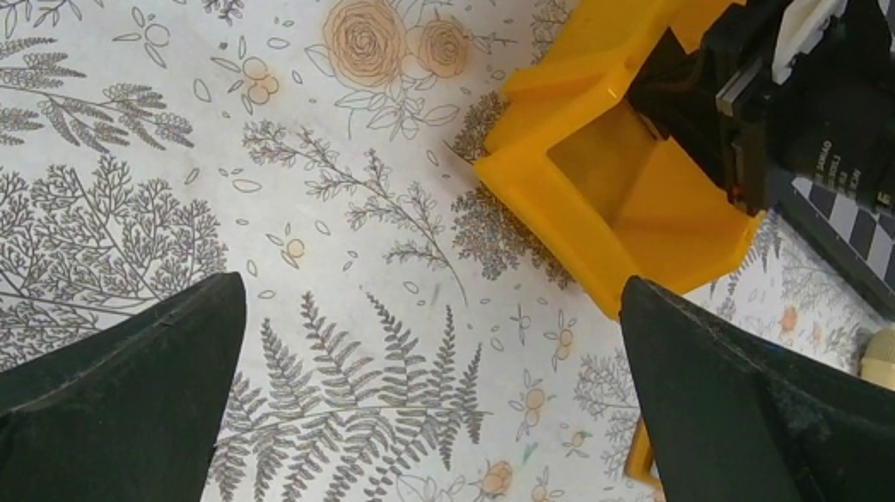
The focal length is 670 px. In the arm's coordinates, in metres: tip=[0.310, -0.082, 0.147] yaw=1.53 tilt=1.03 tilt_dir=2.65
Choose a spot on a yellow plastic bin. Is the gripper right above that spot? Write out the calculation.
Yellow plastic bin: pixel (614, 197)
Going straight down, the gripper lands at: (231, 259)
Offset right in the image ≈ 0.212 m
Offset up in the image ≈ 0.028 m
Image right, in the arm's axes = (cos(yaw), sin(yaw)) = (cos(1.53), sin(1.53)) = (0.041, 0.999)
Image up, in the arm's axes = (-sin(yaw), cos(yaw)) = (-0.999, 0.041)
Move = offset right * image right + offset up * image up = 0.212 * (0.041, 0.999) + 0.028 * (-0.999, 0.041) = (-0.019, 0.213) m
New position = tip + move = (0.310, -0.082) + (-0.019, 0.213) = (0.291, 0.131) m
Distance to move = sqrt((-0.019)^2 + 0.213^2) = 0.214 m
Lined up (within 0.02 m)? 0.214 >= 0.02, so no
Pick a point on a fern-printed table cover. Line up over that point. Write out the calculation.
Fern-printed table cover: pixel (219, 29)
Going straight down, the gripper lands at: (231, 259)
Offset right in the image ≈ -0.006 m
Offset up in the image ≈ 0.086 m
Image right, in the arm's axes = (cos(yaw), sin(yaw)) = (cos(1.53), sin(1.53)) = (0.041, 0.999)
Image up, in the arm's axes = (-sin(yaw), cos(yaw)) = (-0.999, 0.041)
Move = offset right * image right + offset up * image up = -0.006 * (0.041, 0.999) + 0.086 * (-0.999, 0.041) = (-0.086, -0.002) m
New position = tip + move = (0.310, -0.082) + (-0.086, -0.002) = (0.224, -0.084) m
Distance to move = sqrt((-0.086)^2 + (-0.002)^2) = 0.086 m
Lined up to begin with (within 0.02 m)? 0.086 >= 0.02, so no
